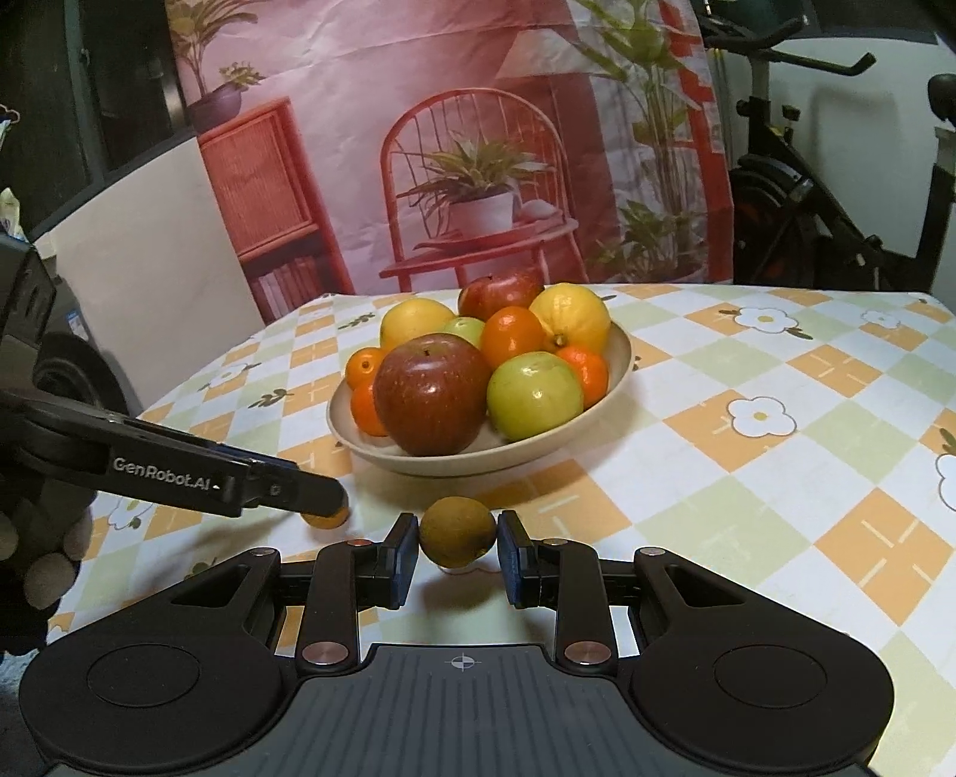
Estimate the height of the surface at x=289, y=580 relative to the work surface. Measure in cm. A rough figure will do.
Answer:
8 cm
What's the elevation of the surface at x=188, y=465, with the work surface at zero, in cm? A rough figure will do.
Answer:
9 cm
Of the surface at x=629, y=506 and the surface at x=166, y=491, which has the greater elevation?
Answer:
The surface at x=166, y=491
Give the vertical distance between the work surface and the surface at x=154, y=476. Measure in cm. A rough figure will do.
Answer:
9 cm
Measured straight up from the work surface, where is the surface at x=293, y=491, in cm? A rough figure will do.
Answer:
4 cm
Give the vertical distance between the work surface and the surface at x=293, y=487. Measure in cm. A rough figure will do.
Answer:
4 cm
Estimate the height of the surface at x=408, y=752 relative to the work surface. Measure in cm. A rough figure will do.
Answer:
9 cm
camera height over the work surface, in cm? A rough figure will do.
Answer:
14 cm
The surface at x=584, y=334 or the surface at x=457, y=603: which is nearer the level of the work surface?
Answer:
The surface at x=457, y=603
